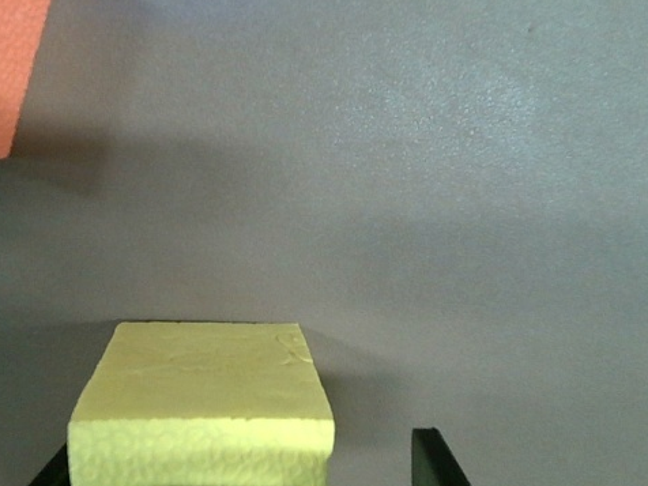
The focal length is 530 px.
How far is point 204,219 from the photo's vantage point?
166 millimetres

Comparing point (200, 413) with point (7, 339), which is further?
point (7, 339)

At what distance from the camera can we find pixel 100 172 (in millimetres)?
159

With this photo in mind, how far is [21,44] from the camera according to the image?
0.460 feet

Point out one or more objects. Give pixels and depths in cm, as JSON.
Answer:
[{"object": "yellow block", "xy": [203, 451], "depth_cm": 10.9}]

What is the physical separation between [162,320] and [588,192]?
0.148 metres

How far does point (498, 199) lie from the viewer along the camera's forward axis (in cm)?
17.8

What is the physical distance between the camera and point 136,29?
0.503ft

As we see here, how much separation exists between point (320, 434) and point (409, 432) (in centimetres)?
8.8

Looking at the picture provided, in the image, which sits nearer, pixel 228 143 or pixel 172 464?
pixel 172 464

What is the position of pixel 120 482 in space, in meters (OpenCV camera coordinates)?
(-0.043, 0.050, 0.107)

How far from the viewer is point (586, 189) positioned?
181 mm

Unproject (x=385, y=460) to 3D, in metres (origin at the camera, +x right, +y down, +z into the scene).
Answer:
(0.022, 0.079, 0.191)

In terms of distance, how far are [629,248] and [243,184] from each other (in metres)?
0.134

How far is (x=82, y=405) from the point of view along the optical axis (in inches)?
4.34

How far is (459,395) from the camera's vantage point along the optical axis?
7.46 inches

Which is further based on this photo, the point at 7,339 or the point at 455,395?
the point at 455,395

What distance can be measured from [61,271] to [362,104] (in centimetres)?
10.9
